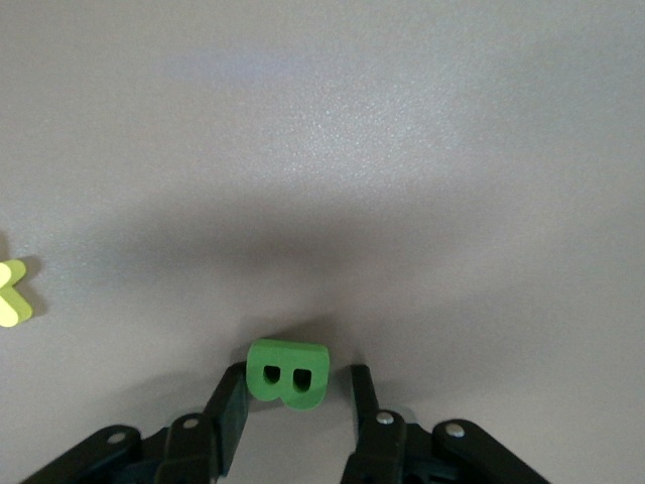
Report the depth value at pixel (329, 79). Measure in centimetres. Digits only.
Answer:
13.9
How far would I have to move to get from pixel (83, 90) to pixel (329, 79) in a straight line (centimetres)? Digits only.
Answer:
8.8
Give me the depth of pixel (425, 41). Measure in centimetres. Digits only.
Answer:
13.7
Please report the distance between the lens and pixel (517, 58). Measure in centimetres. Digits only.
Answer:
13.8
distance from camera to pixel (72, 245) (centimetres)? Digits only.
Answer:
14.6
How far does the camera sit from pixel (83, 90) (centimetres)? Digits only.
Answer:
13.9
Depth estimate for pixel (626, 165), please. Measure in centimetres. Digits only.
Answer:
14.3
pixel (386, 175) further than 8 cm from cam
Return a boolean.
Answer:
true
